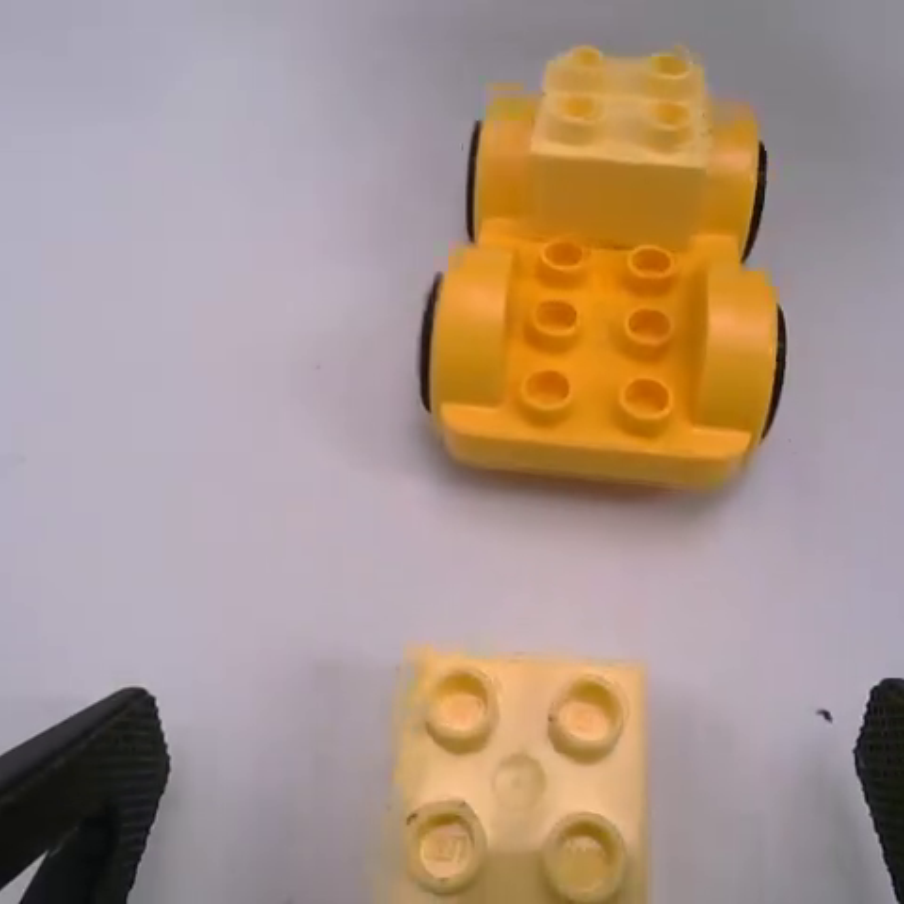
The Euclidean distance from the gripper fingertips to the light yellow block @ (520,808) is 1.0 centimeters.
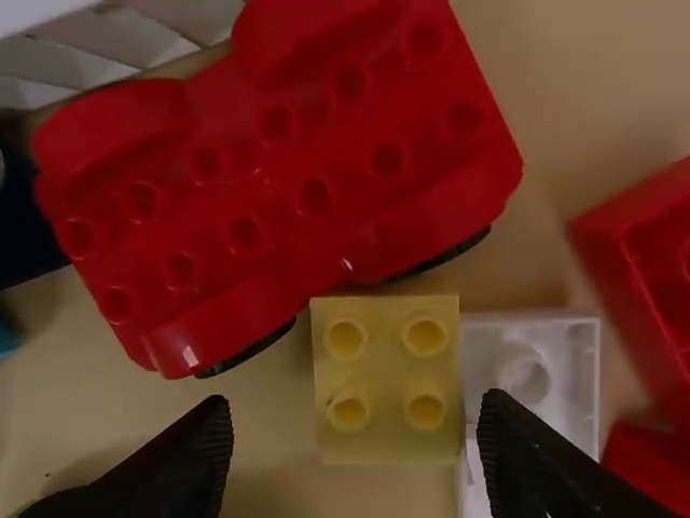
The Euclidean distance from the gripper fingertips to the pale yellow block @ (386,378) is 1.2 centimeters.
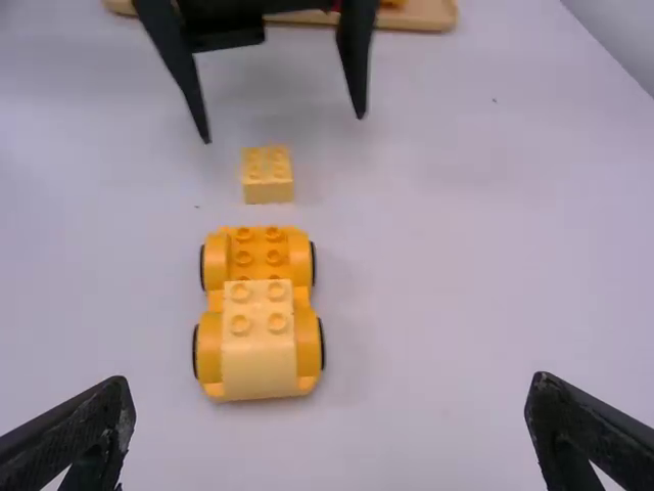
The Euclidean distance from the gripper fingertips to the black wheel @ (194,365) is 11.0 centimeters.
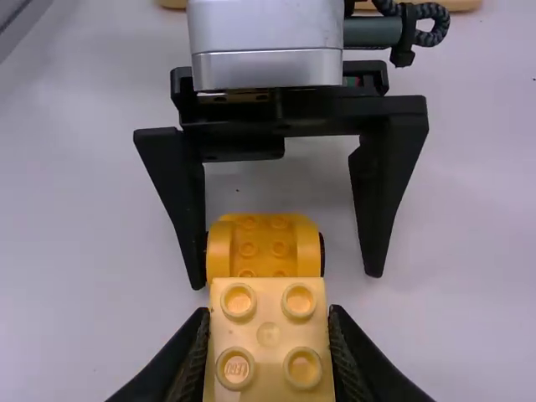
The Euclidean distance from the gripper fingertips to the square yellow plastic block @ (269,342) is 0.7 centimeters.
